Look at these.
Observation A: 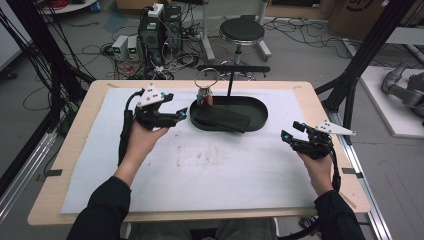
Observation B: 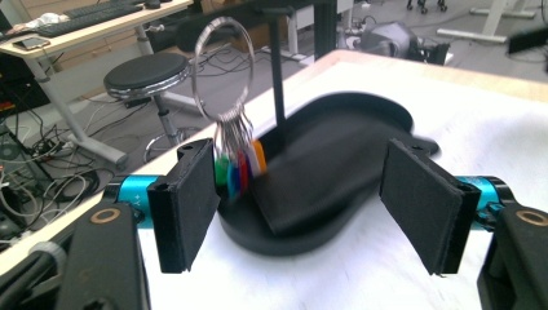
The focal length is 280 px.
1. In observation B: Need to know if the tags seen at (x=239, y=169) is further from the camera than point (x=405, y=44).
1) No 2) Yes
1
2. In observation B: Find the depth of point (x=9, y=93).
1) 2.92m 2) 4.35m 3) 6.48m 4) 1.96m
4
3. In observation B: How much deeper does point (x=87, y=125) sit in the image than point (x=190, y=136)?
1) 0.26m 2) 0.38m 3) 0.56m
2
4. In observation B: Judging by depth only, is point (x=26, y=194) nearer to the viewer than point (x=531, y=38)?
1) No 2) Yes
1
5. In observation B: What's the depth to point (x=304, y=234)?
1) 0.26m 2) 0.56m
1
